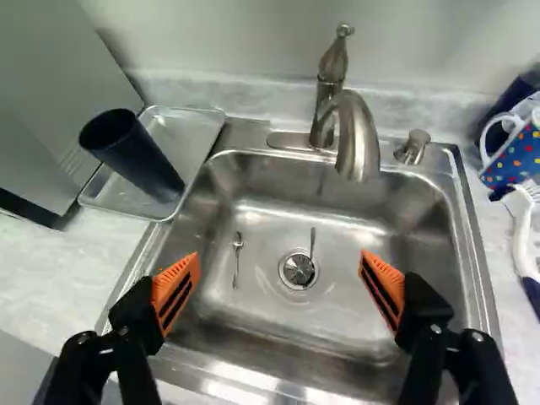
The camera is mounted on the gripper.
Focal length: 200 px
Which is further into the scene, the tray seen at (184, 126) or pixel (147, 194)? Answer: tray seen at (184, 126)
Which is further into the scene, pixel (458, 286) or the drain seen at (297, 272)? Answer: drain seen at (297, 272)
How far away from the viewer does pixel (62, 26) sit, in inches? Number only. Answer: 13
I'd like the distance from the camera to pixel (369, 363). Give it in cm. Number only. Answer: 43
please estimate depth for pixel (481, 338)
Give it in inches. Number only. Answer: 4
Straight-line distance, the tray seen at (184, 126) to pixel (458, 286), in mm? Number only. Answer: 688
